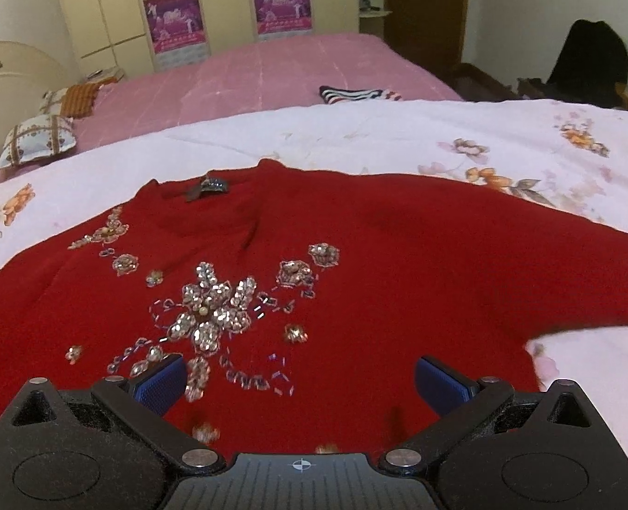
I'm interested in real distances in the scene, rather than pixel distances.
straight-line distance the spot at 449,296 to the spot at 432,52 ... 338 cm
red sweater (x, y) ... 349,278
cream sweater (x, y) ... not visible
estimated 3D distance, the spot at 482,81 to the spot at 191,214 ... 334 cm
